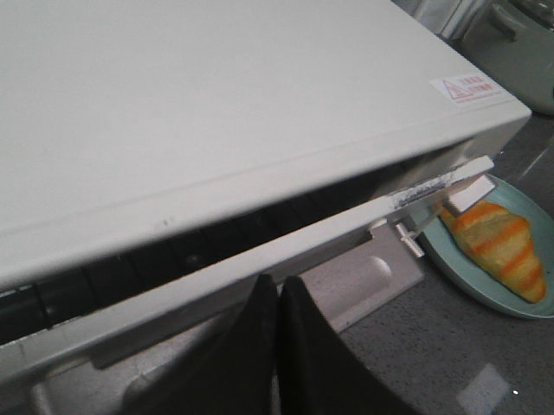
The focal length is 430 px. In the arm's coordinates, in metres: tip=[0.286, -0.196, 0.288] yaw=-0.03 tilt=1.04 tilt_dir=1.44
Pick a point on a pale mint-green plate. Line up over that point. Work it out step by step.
Pale mint-green plate: at (437, 241)
Going straight down, the gripper lands: below the picture
Gap right in the picture ≈ 0.200 m
Gap up in the picture ≈ 0.172 m
Picture right, in the arm's axes = (cos(yaw), sin(yaw)) = (cos(-0.03), sin(-0.03)) = (1.000, -0.030)
Picture up, in the arm's axes = (-sin(yaw), cos(yaw)) = (0.030, 1.000)
Move = gap right · picture right + gap up · picture up = 0.200 · (1.000, -0.030) + 0.172 · (0.030, 1.000) = (0.205, 0.166) m
Target = tip + move = (0.286, -0.196) + (0.205, 0.166) = (0.491, -0.030) m
Length of the move = √(0.205² + 0.166²) = 0.264 m
Lined up before moving (within 0.02 m)? 0.264 ≥ 0.02, so no
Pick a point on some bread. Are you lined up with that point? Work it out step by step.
Bread: at (491, 235)
Going straight down, the gripper lands: below the picture
Gap right in the picture ≈ 0.253 m
Gap up in the picture ≈ 0.181 m
Picture right, in the arm's axes = (cos(yaw), sin(yaw)) = (cos(-0.03), sin(-0.03)) = (1.000, -0.030)
Picture up, in the arm's axes = (-sin(yaw), cos(yaw)) = (0.030, 1.000)
Move = gap right · picture right + gap up · picture up = 0.253 · (1.000, -0.030) + 0.181 · (0.030, 1.000) = (0.258, 0.173) m
Target = tip + move = (0.286, -0.196) + (0.258, 0.173) = (0.544, -0.023) m
Length of the move = √(0.258² + 0.173²) = 0.311 m
Lined up (within 0.02 m)? 0.311 ≥ 0.02, so no
